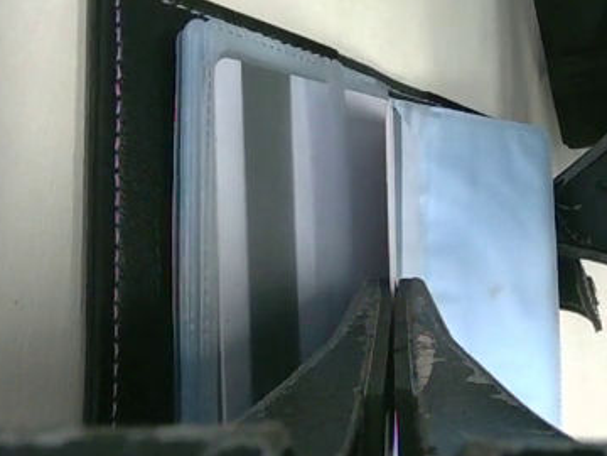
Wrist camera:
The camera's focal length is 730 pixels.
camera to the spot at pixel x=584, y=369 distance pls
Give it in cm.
Roughly 28.6 centimetres
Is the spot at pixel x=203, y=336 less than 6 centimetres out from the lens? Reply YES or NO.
NO
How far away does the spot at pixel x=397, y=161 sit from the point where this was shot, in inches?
Roughly 7.0 inches
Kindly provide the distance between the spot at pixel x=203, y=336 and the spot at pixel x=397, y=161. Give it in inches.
Roughly 2.9 inches
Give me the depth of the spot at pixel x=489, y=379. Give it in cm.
Roughly 9.2 centimetres
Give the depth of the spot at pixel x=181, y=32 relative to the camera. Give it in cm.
Roughly 13.1 centimetres
